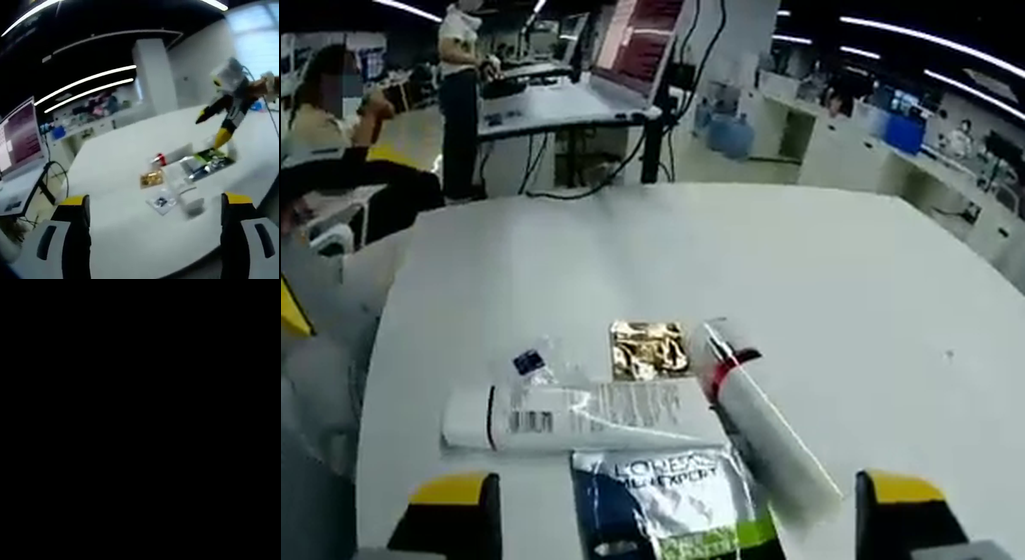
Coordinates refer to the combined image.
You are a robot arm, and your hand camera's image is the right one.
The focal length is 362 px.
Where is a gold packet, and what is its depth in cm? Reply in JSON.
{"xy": [646, 347], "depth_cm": 29.9}
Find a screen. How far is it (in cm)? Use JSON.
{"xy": [649, 33], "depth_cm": 44.2}
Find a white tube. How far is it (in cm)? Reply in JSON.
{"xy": [580, 414], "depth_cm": 21.2}
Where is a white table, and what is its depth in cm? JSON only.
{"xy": [939, 350], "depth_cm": 35.5}
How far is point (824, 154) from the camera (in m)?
2.522
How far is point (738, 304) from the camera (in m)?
0.362
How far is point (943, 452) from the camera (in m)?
0.245
